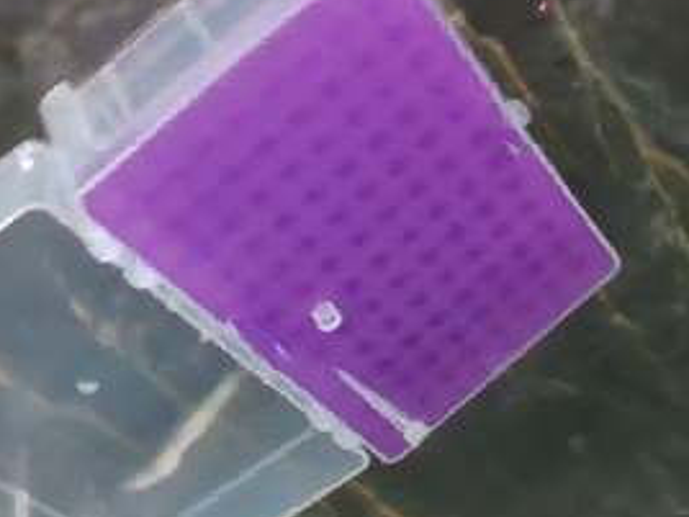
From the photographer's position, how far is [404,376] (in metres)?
0.29

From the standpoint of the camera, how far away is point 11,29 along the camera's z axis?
0.839ft

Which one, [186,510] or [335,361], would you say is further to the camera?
[186,510]

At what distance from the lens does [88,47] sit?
26.4 centimetres

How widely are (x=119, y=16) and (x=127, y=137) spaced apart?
1.66 inches

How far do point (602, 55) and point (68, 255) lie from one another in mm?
153

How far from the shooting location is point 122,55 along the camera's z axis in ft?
0.87

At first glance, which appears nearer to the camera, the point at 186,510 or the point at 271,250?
the point at 271,250

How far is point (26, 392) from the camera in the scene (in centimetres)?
30.7

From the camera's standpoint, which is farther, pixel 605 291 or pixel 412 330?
pixel 605 291

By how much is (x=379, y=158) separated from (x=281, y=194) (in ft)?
0.08

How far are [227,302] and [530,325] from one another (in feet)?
0.28

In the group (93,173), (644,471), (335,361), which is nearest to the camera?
(93,173)

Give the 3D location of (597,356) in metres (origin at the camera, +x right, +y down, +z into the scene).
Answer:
(0.085, 0.033, 0.388)

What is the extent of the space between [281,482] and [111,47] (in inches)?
5.24

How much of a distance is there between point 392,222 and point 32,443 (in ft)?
0.40

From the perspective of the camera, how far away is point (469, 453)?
0.39 m

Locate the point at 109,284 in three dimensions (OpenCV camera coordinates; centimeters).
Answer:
(-5.9, 0.6, 29.9)

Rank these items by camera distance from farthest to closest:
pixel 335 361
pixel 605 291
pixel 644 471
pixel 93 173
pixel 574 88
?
pixel 644 471
pixel 605 291
pixel 574 88
pixel 335 361
pixel 93 173

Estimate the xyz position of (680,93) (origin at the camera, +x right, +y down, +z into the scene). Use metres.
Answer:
(0.099, -0.049, 0.338)

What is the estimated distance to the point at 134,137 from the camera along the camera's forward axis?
23.2cm

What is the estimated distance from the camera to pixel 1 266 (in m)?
0.28

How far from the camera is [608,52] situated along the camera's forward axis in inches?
12.59
